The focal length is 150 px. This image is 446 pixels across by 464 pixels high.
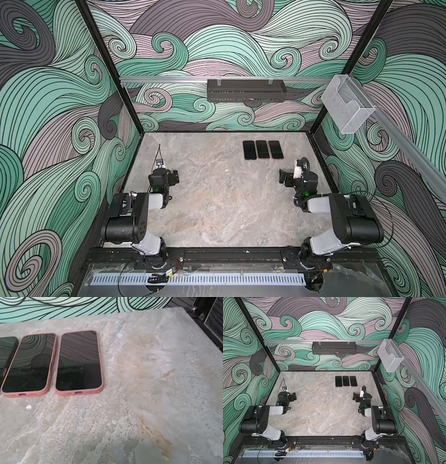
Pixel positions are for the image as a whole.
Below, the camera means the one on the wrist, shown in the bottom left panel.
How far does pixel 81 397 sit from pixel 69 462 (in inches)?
3.44

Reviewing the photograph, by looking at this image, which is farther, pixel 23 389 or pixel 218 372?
pixel 218 372

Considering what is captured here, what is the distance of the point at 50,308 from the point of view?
1.311 ft

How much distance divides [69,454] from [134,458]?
0.07 metres

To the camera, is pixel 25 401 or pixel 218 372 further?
pixel 218 372

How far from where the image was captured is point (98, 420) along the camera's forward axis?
198mm

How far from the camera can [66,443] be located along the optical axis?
174 millimetres

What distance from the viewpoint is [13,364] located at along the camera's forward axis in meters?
0.24

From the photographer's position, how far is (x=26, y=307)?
386mm

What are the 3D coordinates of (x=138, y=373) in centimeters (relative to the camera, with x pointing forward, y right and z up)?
(26.0, 4.0, 1.0)

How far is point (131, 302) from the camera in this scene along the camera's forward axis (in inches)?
16.87

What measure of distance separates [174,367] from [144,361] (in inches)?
1.79

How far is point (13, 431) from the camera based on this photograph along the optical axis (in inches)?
6.98

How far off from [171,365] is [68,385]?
0.551ft

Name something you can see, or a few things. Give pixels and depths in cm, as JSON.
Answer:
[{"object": "outer pink-cased phone", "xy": [79, 362], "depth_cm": 25.8}]

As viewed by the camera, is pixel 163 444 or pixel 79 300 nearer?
pixel 163 444

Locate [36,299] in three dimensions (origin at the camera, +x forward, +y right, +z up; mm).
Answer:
(381, -192, 194)

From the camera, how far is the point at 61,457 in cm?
16.2
